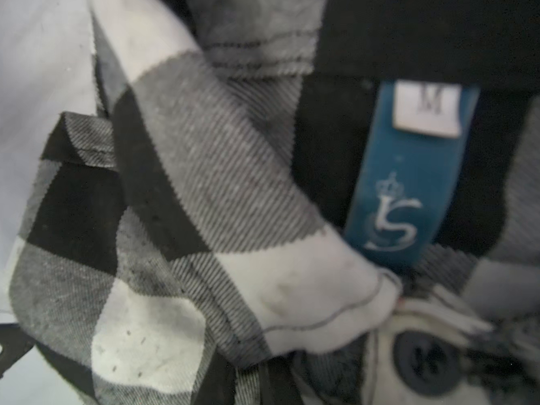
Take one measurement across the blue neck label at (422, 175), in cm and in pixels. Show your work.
Real size ≈ 2.5 cm
Edges: (362, 160), (456, 184)
Apparent size = √((456 − 362)² + (184 − 160)²) = 97 px
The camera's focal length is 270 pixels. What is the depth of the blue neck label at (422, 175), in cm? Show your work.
Depth = focal length × real size / apparent size = 270 × 2.5 / 97 = 7.0 cm
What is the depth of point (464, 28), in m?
0.062
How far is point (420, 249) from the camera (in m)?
0.082
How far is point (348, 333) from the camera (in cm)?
7.8
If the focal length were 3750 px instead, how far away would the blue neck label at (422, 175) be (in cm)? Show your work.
Depth = focal length × real size / apparent size = 3750 × 2.5 / 97 = 96.6 cm
